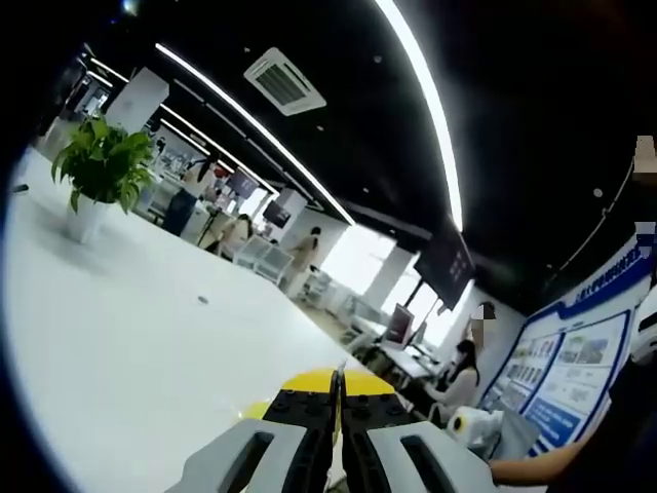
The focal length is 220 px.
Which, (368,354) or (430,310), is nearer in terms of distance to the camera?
(368,354)

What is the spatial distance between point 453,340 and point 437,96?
4.30 metres

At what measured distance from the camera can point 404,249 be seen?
17.708 feet

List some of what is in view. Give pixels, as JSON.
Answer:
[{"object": "potted plant", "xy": [97, 176]}, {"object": "white table", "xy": [122, 340]}]

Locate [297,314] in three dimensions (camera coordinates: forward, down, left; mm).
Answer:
(1121, 243, 224)

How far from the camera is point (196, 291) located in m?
0.59

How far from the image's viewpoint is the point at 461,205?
91.88 inches

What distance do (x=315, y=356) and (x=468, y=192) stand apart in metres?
2.60

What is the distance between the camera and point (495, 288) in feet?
13.05

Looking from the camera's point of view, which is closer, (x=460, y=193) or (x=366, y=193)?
(x=460, y=193)

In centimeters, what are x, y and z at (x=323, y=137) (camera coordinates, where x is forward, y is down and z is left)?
(287.0, -200.6, 23.7)

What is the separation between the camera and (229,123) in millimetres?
3731

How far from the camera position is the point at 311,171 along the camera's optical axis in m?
4.35

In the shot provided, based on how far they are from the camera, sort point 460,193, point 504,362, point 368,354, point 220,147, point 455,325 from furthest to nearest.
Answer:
point 220,147 > point 455,325 > point 504,362 > point 460,193 > point 368,354

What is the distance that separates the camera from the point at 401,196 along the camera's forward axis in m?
3.48

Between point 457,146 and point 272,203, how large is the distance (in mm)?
2999

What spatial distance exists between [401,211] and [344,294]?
96.51 inches

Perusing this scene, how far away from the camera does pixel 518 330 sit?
128.46 inches
